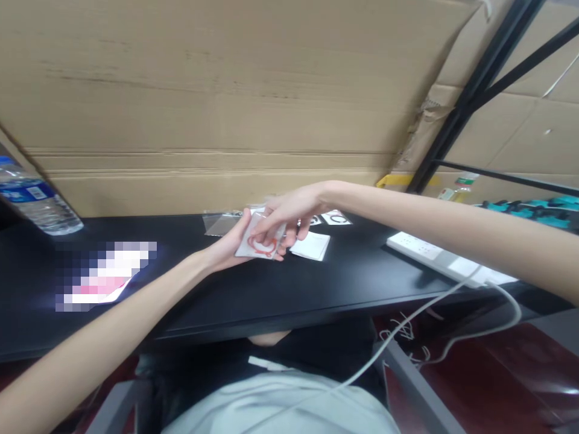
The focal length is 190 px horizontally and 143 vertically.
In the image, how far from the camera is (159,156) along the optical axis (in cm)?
46.6

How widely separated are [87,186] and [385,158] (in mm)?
828

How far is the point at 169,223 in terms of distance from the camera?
0.509 meters

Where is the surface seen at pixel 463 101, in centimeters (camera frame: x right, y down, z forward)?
(42.2, -37.1, 43.5)

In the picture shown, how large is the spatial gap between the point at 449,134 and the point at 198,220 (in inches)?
29.67

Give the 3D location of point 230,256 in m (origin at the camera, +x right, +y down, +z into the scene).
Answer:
(-0.097, 0.084, 0.308)

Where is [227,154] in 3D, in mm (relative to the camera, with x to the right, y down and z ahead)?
(-167, -223, 494)

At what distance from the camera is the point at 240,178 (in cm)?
54.1

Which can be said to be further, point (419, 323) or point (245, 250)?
point (419, 323)

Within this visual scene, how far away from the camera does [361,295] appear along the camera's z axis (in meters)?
0.341

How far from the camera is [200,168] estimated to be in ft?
1.659

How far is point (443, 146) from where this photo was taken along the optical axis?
20.33 inches

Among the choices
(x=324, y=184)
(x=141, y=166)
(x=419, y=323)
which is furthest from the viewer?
(x=419, y=323)

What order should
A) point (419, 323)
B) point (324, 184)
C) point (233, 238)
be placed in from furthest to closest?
point (419, 323)
point (233, 238)
point (324, 184)

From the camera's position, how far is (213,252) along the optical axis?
0.947ft

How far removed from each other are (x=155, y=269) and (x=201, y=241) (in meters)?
0.108

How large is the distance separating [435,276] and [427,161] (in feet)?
1.410

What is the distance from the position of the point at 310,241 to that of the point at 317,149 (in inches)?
13.38

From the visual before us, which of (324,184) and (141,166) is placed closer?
(324,184)

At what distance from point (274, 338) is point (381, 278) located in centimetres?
35.7

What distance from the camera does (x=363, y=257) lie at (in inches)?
16.55

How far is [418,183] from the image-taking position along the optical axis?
0.594 metres

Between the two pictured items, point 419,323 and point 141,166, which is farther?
point 419,323
